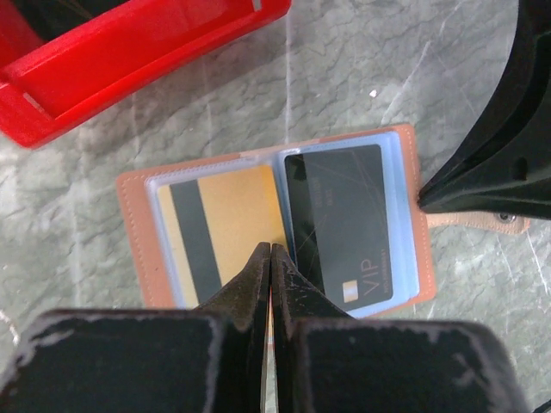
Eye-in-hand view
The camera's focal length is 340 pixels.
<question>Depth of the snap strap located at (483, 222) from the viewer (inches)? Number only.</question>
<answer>7.9</answer>
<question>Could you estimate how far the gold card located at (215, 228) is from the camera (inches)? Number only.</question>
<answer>6.3</answer>
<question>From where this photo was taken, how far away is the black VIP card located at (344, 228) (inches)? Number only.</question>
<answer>6.8</answer>
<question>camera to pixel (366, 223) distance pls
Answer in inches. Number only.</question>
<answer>7.0</answer>
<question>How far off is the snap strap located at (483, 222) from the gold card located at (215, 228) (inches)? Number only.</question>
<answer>6.2</answer>
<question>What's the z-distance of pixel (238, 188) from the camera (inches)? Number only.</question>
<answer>6.3</answer>
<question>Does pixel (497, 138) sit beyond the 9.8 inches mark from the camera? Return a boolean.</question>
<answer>False</answer>
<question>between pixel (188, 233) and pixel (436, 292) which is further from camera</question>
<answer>pixel (436, 292)</answer>
